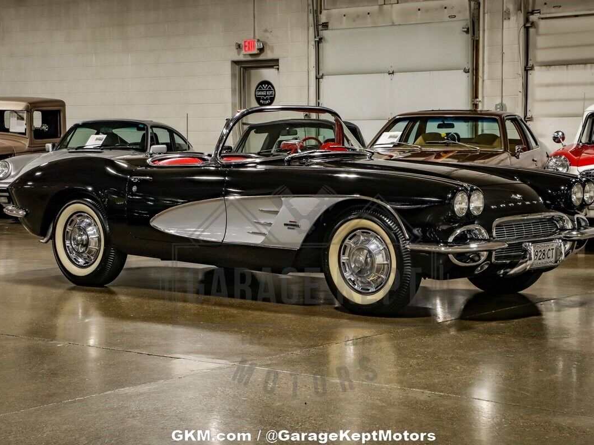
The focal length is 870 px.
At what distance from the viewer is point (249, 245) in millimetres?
5835

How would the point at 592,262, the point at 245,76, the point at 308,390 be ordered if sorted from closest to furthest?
the point at 308,390 < the point at 592,262 < the point at 245,76

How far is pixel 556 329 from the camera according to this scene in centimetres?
513

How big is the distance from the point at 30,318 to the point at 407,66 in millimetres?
11743

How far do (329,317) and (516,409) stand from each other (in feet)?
6.87

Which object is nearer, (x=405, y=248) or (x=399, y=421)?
(x=399, y=421)

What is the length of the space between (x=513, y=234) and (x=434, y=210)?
66 cm

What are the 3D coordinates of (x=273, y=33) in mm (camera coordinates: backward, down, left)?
(-17442, -3774, 467)

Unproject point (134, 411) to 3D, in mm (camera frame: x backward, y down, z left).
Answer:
(-3521, 761, 654)

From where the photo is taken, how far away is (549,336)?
4914 millimetres

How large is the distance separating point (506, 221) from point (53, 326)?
2.86m

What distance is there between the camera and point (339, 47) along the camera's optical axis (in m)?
16.7

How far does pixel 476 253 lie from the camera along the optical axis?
5245 millimetres

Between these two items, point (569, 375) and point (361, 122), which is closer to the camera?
point (569, 375)

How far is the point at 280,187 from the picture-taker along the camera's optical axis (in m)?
5.72

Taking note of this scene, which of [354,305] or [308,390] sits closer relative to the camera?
[308,390]

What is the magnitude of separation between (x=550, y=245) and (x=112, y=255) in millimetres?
3202

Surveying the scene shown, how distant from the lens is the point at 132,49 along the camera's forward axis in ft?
62.0

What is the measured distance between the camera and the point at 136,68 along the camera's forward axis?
18890 millimetres

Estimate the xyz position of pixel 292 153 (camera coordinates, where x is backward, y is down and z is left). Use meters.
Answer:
(-6.30, -0.50, 0.03)

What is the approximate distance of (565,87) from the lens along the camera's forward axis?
581 inches

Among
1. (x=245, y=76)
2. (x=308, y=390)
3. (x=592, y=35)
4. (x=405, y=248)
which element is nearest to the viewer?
(x=308, y=390)

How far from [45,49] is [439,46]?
9509 millimetres
